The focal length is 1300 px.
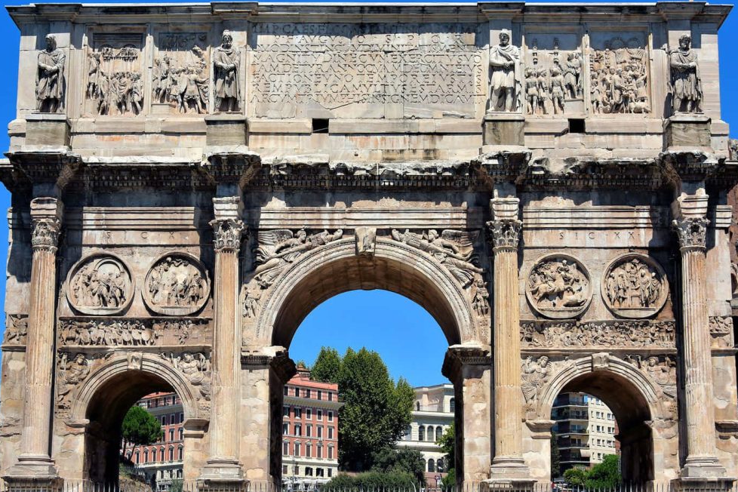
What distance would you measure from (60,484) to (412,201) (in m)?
7.69

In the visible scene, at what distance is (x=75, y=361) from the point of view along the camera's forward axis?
74.4 ft

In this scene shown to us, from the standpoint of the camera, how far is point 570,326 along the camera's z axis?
22694mm

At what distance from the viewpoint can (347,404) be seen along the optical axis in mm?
71027

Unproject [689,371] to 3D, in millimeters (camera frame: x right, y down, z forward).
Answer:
(5363, 2103, 21807)

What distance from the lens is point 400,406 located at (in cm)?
7072

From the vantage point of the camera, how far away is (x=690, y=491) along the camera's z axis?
21.2 meters

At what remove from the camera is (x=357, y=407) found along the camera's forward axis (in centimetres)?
7053

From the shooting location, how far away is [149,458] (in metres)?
77.0

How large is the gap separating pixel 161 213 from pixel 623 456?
9827 mm

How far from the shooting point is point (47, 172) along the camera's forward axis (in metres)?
22.4

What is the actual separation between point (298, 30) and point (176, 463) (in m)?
53.8

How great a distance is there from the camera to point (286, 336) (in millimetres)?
24895

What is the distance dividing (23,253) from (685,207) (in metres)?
11.6

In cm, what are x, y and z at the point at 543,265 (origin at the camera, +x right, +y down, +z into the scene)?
(307, 34, 2289)

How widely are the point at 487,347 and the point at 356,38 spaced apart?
615 cm

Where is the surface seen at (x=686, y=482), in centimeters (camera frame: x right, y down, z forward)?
(516, 385, 2119)

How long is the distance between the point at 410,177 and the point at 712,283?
5.56m
